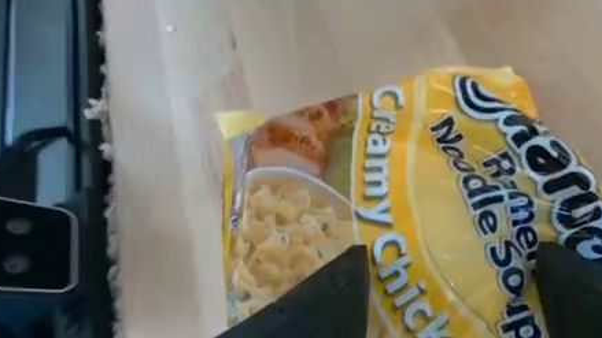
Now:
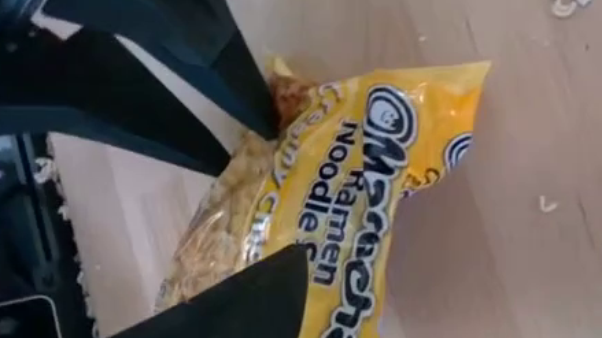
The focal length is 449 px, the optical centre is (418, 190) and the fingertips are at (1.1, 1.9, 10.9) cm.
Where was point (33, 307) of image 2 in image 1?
[49, 215]
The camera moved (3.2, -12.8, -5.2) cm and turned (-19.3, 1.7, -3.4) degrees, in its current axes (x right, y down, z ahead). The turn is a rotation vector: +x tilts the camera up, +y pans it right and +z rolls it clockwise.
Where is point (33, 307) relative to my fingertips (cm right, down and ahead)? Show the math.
Match in image 1: (49, 215)
Lens distortion: small
With the camera's turn undone = (49, 215) rotated by (19.3, -1.7, 3.4) degrees = (11, 34)
Parallax in y = 34 - 307 = -273 px
Pixels from centre = 34 - 190 = -156 px
Depth = (focal length * move down - pixels from centre * move ahead) / parallax = (449 * (-12.8) - (-156) * (-5.2)) / (-273) = (-5747.2 - 811.2) / (-273) = -6558.4 / (-273) = 24.0 cm
Right of the camera ~ -20.9 cm
Down from the camera ~ 6.3 cm
Offset = (right, down, depth) - fingertips = (-20.9, 6.3, 24.0) - (1.1, 1.9, 10.9) = (-22.0, 4.4, 13.1) cm
Would the fingertips close on that exact spot? no
